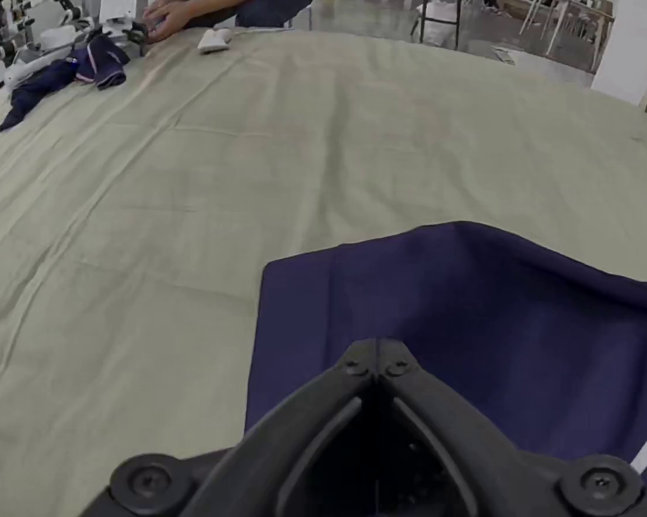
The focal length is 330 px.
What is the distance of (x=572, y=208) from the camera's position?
0.299 meters

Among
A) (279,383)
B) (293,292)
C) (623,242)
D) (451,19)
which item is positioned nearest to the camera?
(279,383)

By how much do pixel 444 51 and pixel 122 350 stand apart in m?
0.842

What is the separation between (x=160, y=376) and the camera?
199 mm

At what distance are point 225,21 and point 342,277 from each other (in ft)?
3.294

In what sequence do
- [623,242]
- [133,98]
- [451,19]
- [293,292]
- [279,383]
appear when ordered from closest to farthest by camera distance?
[279,383], [293,292], [623,242], [133,98], [451,19]

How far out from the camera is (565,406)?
0.539 ft

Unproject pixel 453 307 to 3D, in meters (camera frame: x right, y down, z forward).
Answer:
(0.078, 0.032, 0.194)

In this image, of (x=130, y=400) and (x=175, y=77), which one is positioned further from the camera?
(x=175, y=77)

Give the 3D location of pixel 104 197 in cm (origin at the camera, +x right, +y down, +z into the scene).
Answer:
(-23.4, -5.4, 30.2)

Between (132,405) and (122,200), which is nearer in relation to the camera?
(132,405)

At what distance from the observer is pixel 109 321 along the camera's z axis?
220mm

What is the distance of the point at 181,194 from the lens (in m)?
0.304

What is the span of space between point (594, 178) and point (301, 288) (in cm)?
41.6

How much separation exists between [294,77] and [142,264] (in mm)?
393

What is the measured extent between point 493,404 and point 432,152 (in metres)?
0.287

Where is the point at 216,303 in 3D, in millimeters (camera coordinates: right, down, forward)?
(-78, 34, 234)

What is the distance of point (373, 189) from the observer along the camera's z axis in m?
0.311

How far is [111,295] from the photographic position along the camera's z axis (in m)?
0.234

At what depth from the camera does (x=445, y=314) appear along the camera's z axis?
0.192 metres

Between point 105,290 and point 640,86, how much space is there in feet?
4.772

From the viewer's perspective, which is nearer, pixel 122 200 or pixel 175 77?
pixel 122 200

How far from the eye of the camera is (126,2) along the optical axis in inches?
21.47
